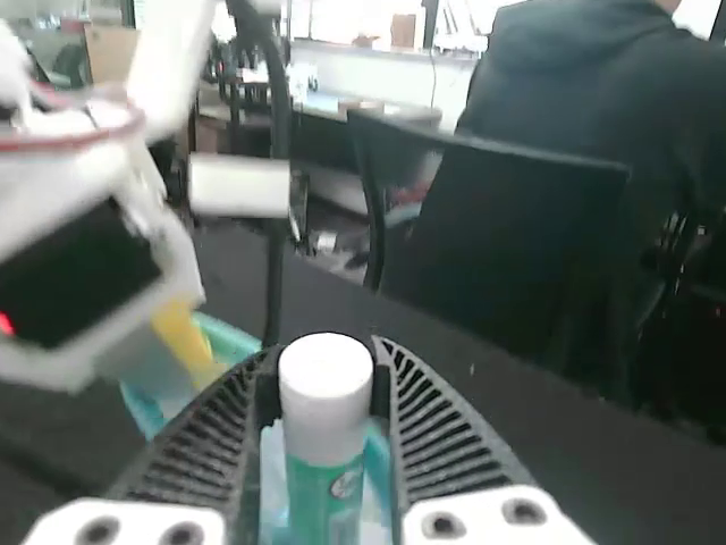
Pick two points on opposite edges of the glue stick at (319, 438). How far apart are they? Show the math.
True size ≈ 1.9 cm
Endpoints: (285, 438), (364, 438)
Size in pixels = 364 − 285 = 79 px
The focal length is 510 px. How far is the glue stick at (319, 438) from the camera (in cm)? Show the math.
Distance from the camera = focal length × true size ÷ size in pixels = 510 × 1.9 ÷ 79 = 12.3 cm
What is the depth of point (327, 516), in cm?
13.5
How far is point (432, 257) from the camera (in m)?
0.830
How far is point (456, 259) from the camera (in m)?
0.801
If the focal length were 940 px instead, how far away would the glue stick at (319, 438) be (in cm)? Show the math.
Distance from the camera = focal length × true size ÷ size in pixels = 940 × 1.9 ÷ 79 = 22.6 cm
